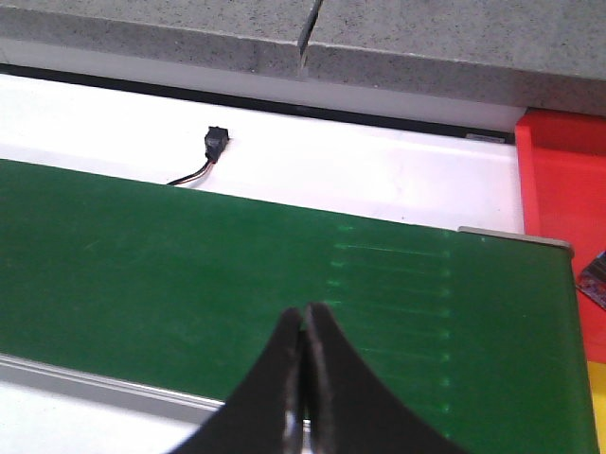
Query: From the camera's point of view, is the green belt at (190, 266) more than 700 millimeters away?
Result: no
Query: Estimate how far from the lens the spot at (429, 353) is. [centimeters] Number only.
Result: 28.3
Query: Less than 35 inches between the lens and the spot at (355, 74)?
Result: yes
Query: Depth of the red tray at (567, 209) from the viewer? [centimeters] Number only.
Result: 43.3
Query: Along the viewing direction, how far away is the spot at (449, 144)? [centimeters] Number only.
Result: 48.8
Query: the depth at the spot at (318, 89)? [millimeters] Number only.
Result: 491
